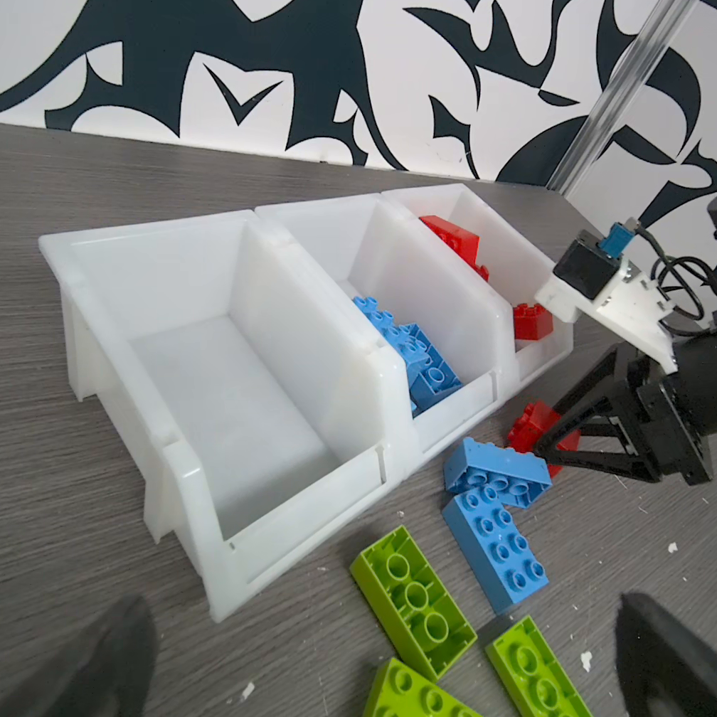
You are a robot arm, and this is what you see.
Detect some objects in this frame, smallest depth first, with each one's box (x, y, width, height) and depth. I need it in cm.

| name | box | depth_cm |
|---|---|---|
| green toy brick | [351, 526, 125, 155] | 23.6 |
| blue toy brick | [443, 486, 105, 128] | 27.9 |
| white box | [40, 195, 530, 425] | 30.7 |
| blue toy brick | [444, 437, 107, 72] | 31.3 |
| blue toy brick | [353, 297, 79, 89] | 32.6 |
| blue toy brick | [410, 363, 52, 49] | 35.3 |
| white plastic bin | [257, 195, 257, 259] | 40.5 |

